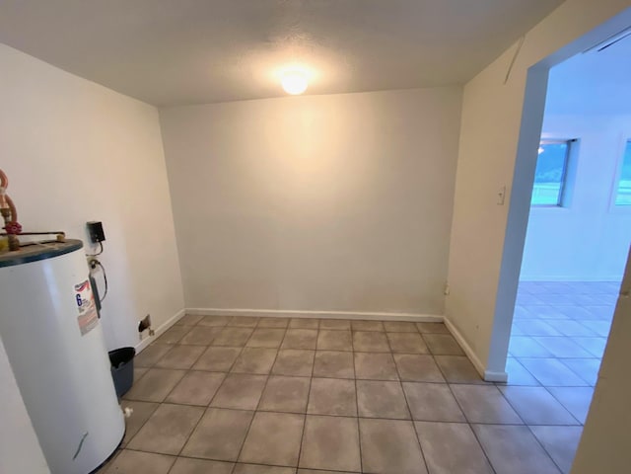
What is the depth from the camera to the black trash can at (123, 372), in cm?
190.6
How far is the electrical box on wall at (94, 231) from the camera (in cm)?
193.8
